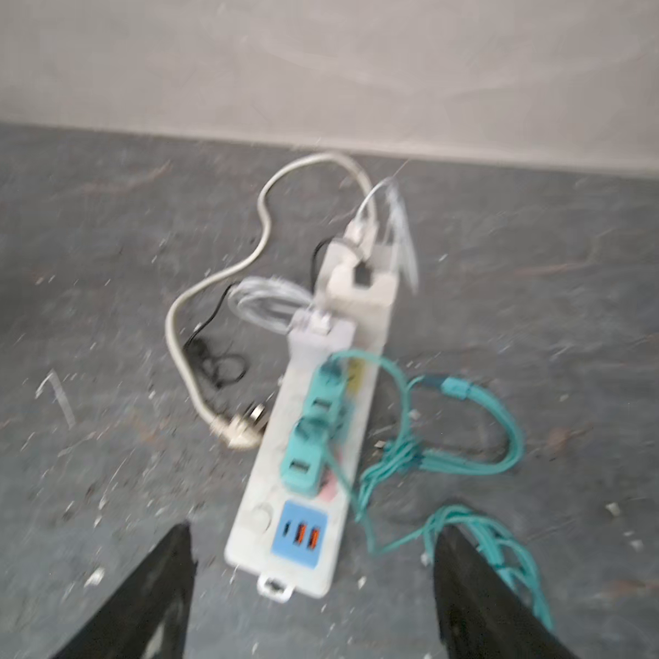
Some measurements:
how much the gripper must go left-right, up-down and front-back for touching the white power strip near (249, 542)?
Left: 2.0 inches; down: 6.2 inches; forward: 4.4 inches.
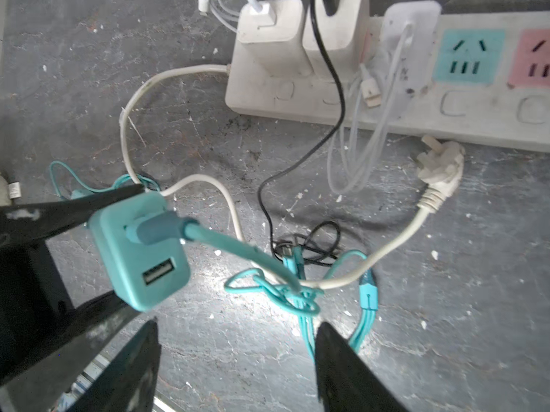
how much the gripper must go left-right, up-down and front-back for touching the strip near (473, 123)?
Right: 6.4 inches; up: 2.0 inches; forward: 4.5 inches.
